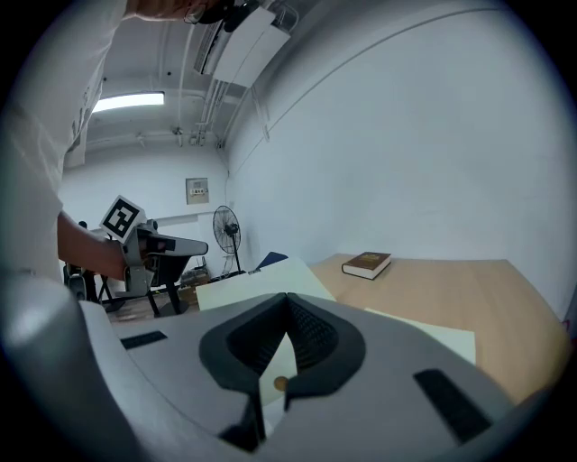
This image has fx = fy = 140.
the surface at (222, 161) or the surface at (281, 114) nearer to camera The surface at (281, 114)
Tell me the distance from the viewpoint to the surface at (287, 234). Around 1.42 m
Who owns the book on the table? Can't tell who owns it from the photo.
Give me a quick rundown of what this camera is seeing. A gripper's dark jaws are in the foreground, facing a light wood table with pale sheets and a thick hardcover book on it. On the left, a person in white is next to another handheld gripper device with a black-and-white square marker. Behind are white walls, a standing fan and a ceiling light.
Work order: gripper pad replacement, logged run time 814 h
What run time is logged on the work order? 814 h
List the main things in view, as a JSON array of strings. ["gripper jaws", "wooden table", "book", "pale sheets", "standing fan", "square black-and-white marker", "second gripper device", "person's arm", "ceiling light", "framed picture or sign on wall"]
Give the depth of the point at (271, 280) relative to the camera. Around 0.36 m
